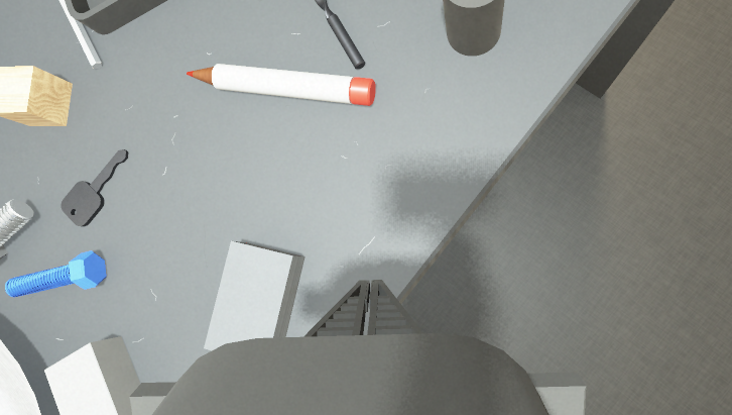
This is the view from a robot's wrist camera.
farther-by the marker @ <289, 84> vs the cylinder @ <473, 3> (centimeters):
6
farther-by the point at <28, 331> vs the block @ <254, 295> (centimeters):
5
farther-by the key @ <90, 194> vs the point at <348, 88> (centimeters):
4
farther one between the point at <88, 65> and the point at <690, 185>:
point at <690, 185>
closer: the point at <615, 382> or the bolt @ <77, 273>:
bolt @ <77, 273>
